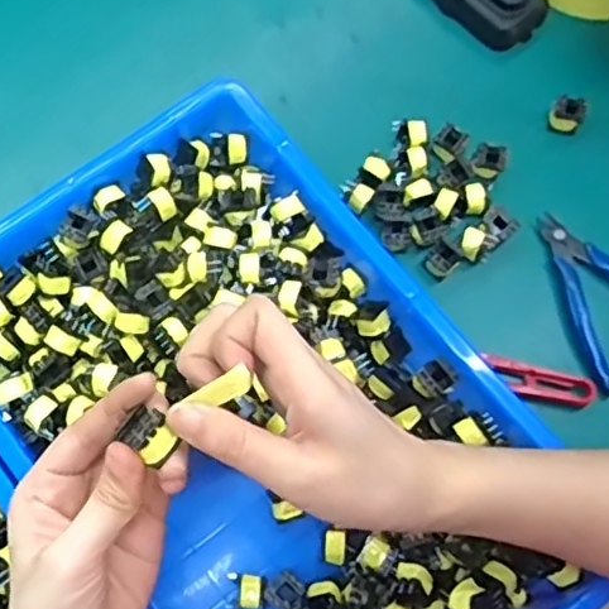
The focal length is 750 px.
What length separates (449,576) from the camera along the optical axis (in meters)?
0.414

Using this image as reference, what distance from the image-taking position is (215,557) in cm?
43.4

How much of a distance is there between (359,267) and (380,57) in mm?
199

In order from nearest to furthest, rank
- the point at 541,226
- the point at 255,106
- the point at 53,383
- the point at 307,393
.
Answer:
the point at 307,393
the point at 53,383
the point at 255,106
the point at 541,226

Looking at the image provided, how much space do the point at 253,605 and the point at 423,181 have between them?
29.0cm

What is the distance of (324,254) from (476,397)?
120 mm

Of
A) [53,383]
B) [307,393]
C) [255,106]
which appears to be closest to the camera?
[307,393]

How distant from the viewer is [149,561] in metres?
0.323

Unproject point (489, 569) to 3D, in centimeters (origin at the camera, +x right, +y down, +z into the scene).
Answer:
(9.8, 14.2, 40.4)

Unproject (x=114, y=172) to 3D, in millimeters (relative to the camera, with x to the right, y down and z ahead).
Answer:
(-119, -82, 468)

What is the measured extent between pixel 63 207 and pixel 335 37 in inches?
9.89

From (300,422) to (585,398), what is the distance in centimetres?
25.2

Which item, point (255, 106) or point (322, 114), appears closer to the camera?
point (255, 106)

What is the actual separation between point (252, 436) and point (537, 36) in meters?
0.417

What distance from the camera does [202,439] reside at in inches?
11.56

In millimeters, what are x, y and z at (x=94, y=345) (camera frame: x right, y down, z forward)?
(-120, 23, 420)

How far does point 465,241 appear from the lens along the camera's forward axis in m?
0.504

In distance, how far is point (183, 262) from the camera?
43.0cm

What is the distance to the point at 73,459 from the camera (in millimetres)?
308

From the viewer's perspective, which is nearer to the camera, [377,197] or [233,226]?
[233,226]

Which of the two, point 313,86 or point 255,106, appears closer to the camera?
point 255,106

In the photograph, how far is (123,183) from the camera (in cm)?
46.9

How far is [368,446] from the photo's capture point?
1.001 feet
